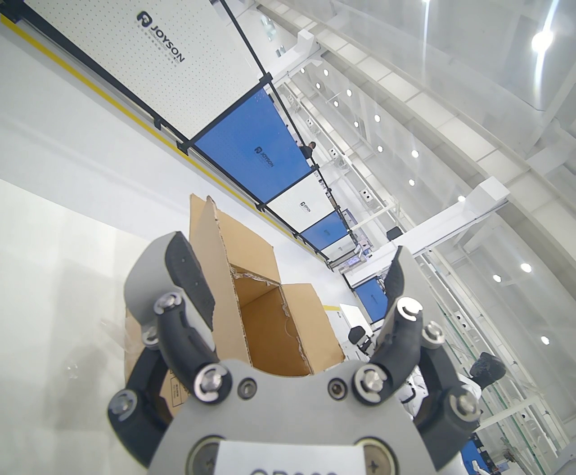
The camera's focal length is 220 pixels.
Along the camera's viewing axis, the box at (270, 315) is 0.6 m out.
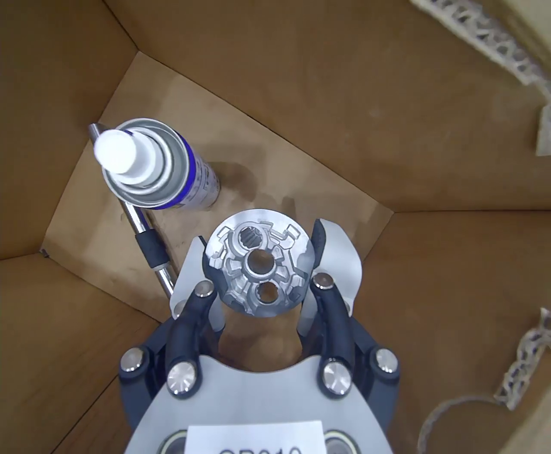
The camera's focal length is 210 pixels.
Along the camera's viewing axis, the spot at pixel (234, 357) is 0.2 m out.
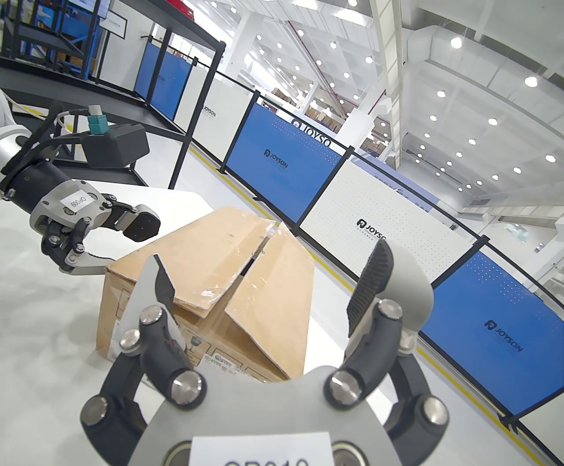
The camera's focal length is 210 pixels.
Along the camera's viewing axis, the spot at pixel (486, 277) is 1.9 m out.
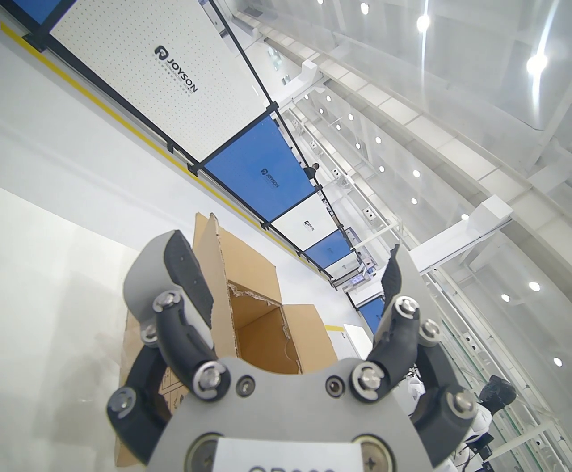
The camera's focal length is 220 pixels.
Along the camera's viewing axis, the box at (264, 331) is 0.6 m out.
